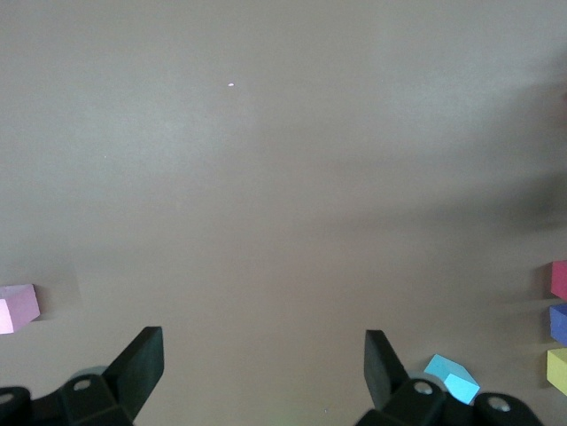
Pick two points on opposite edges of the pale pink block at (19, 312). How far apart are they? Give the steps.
True size ≈ 7.1 cm
Edge pixels: (19, 285), (19, 327)
Size in pixels = 327 - 285 = 42 px
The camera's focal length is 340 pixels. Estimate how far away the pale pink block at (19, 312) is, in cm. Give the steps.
Distance = focal length * true size / size in pixels = 340 * 7.1 / 42 = 57.5 cm
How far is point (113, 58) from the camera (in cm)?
52.3
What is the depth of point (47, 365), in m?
0.630
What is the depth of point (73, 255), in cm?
58.8
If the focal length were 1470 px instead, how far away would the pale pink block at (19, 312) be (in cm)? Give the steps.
Distance = focal length * true size / size in pixels = 1470 * 7.1 / 42 = 248.5 cm
